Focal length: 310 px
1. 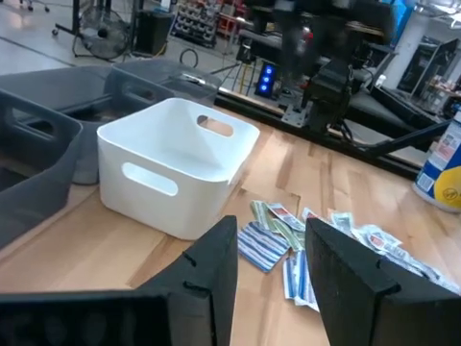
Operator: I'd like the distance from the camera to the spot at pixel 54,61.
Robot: 291.0cm
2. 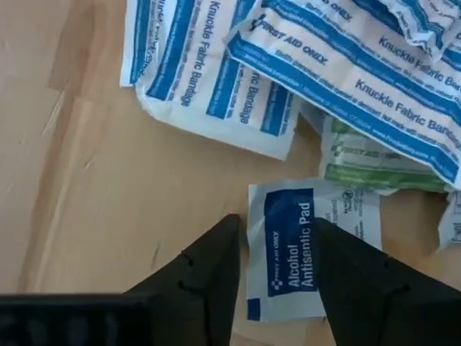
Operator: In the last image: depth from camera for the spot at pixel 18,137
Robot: 10.5cm
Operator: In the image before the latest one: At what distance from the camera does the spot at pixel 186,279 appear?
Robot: 6.4cm
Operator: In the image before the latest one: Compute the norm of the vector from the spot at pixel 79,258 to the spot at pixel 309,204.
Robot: 32.6cm
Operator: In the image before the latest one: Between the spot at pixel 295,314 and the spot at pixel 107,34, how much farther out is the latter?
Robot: 301.6cm
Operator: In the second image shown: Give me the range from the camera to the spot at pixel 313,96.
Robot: 8.9cm
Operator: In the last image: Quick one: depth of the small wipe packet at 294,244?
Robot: 10.8cm
